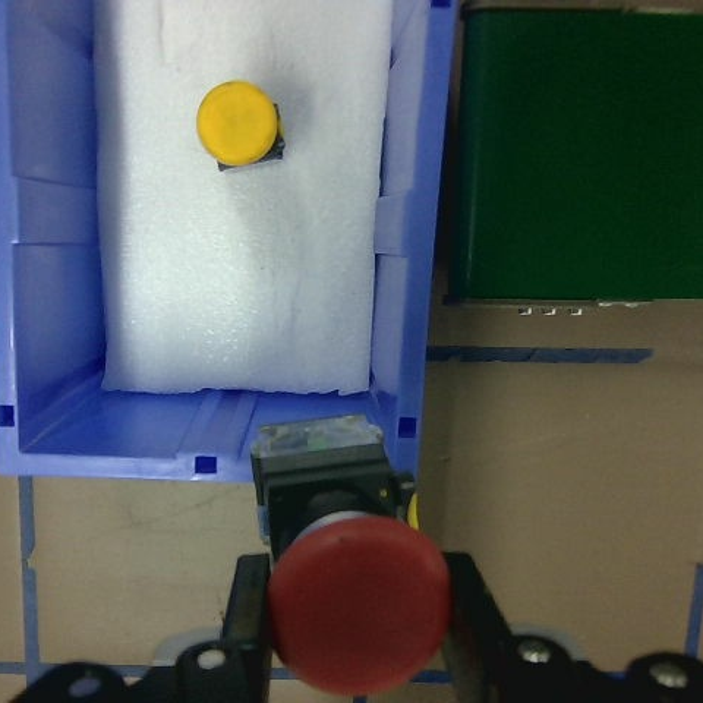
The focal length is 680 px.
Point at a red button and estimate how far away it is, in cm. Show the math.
Location: (359, 586)
Edge pixels: (271, 617), (450, 595)
Span in the image = sqrt((450 - 271)**2 + (617 - 595)**2) = 180 px
Real span ~ 3.6 cm
Depth = focal length * real span / span in the image = 680 * 3.6 / 180 = 13.6 cm
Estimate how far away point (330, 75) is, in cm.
39.4
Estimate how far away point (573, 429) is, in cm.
46.5
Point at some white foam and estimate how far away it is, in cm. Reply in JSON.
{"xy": [239, 271], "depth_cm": 41.2}
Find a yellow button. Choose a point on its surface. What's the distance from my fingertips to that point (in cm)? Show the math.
Where the fingertips would meet: pixel (352, 597), depth ~ 16.0 cm
Yellow button: pixel (239, 123), depth ~ 32.4 cm
Ahead = object depth - fingertip depth = 32.4 - 16.0 = 16.4 cm
Right of the fingertips ~ -4.1 cm
Down from the fingertips ~ -16.8 cm
Straight-line distance = sqrt(ahead**2 + right**2 + down**2) = sqrt(16.4**2 + (-4.1)**2 + (-16.8)**2) = 23.8 cm
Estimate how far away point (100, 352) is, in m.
0.429
